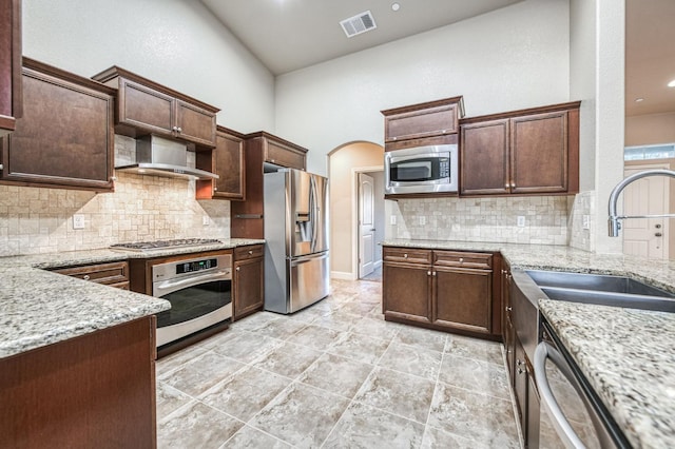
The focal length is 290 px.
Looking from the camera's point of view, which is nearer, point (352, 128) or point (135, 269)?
point (135, 269)

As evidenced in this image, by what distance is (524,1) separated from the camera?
126 inches

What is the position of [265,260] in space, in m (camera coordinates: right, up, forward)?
(-0.90, -0.45, 3.62)

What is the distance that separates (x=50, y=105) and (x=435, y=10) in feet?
12.5

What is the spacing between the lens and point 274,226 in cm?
354

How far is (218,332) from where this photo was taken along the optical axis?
9.73 feet

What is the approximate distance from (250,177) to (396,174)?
6.01 feet

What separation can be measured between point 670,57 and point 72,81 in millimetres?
6268

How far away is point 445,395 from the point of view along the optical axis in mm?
1934

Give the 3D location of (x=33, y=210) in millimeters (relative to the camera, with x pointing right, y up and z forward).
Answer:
(-2365, 111, 2262)

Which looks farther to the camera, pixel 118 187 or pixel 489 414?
pixel 118 187

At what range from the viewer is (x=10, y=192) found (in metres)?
2.16

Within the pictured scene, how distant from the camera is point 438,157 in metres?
3.05

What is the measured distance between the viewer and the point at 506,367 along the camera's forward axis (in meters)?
2.21

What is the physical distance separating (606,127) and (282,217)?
10.0 feet

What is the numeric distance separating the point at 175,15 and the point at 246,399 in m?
3.90

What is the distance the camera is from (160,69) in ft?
10.2

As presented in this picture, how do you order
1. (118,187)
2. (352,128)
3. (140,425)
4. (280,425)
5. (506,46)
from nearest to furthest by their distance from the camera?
(140,425) < (280,425) < (118,187) < (506,46) < (352,128)

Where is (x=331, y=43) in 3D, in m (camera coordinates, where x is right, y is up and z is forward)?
(-0.08, 2.52, 4.05)

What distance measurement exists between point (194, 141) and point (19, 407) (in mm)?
2762

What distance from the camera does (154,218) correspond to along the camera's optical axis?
3.05 meters

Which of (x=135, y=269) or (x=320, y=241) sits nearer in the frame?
(x=135, y=269)

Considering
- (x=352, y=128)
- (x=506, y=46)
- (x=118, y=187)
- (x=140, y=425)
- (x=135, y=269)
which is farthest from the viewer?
(x=352, y=128)
